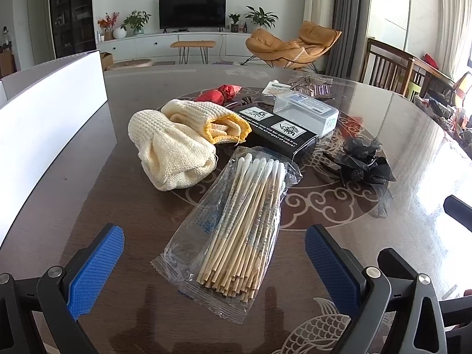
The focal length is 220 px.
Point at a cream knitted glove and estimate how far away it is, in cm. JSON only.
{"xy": [176, 156], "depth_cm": 17.1}
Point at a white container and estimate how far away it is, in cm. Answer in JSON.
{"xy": [307, 112], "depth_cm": 27.5}
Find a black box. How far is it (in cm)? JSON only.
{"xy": [275, 133], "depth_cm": 21.7}
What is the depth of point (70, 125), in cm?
26.1
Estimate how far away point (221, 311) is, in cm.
11.6
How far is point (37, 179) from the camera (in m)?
0.20
